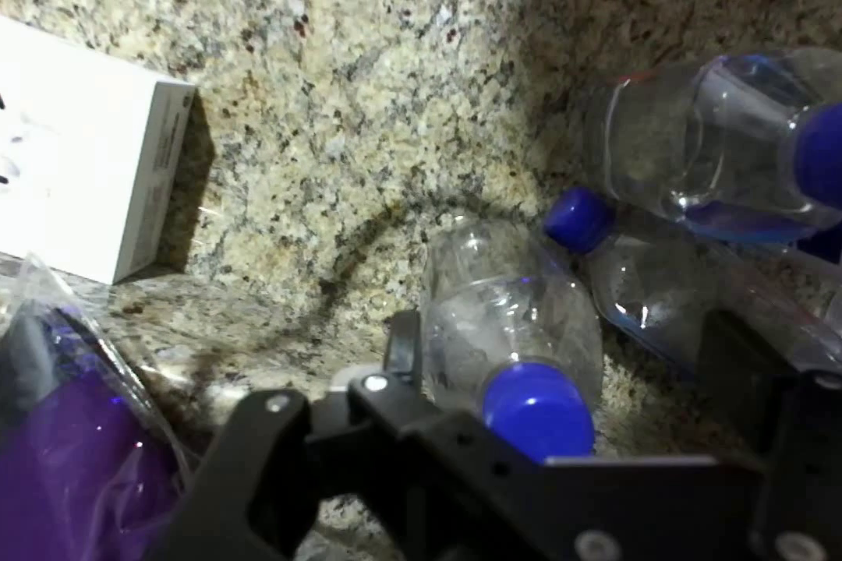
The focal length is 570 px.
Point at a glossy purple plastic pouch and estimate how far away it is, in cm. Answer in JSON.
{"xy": [73, 472], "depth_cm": 16.5}
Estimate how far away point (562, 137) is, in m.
0.310
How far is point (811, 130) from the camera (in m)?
0.152
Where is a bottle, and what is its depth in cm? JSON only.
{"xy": [746, 142], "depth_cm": 17.3}
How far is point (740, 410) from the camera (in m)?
0.140
